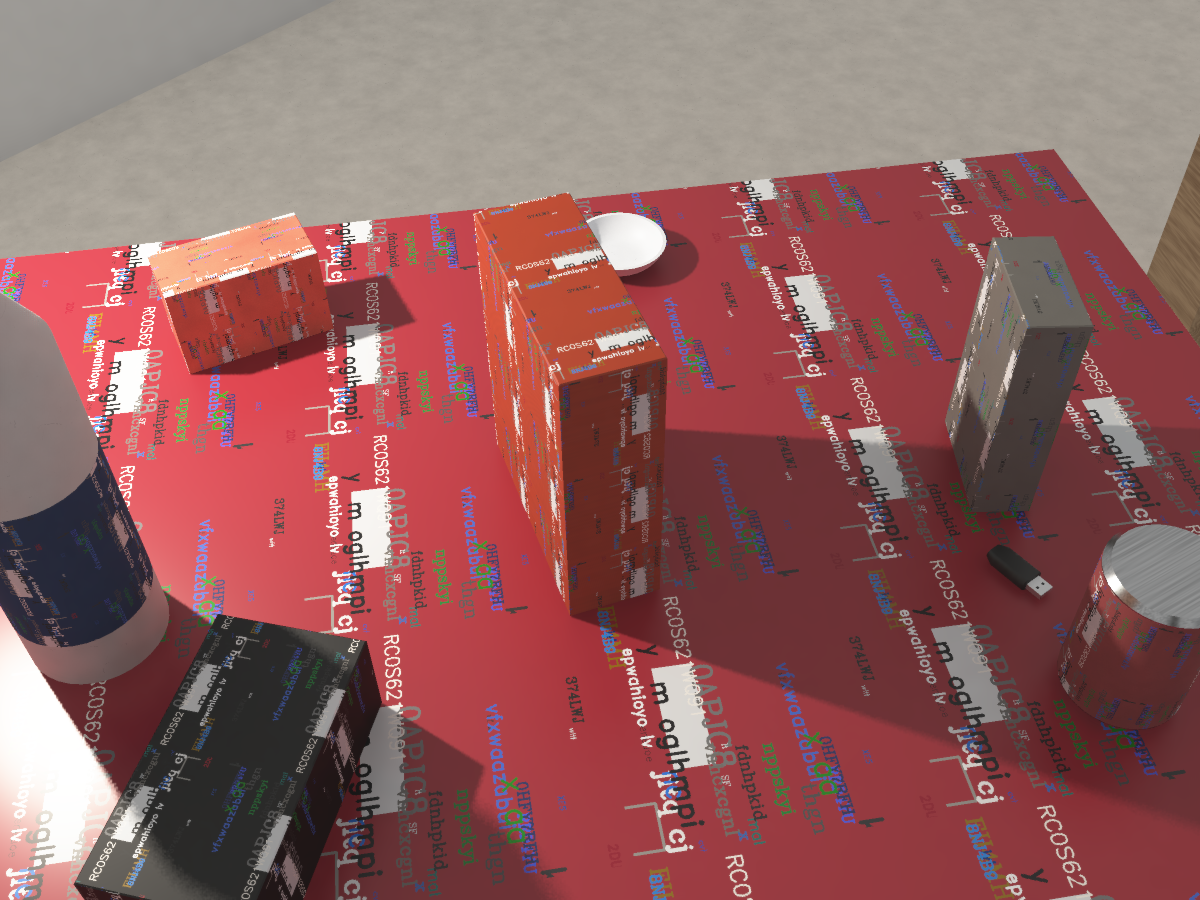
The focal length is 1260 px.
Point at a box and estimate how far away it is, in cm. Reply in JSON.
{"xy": [242, 291], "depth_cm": 95.6}
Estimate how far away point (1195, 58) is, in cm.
314.0
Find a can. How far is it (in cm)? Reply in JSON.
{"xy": [1136, 629], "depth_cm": 69.3}
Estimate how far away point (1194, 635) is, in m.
0.683
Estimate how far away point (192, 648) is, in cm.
80.6
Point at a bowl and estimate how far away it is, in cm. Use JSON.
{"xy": [628, 241], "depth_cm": 108.7}
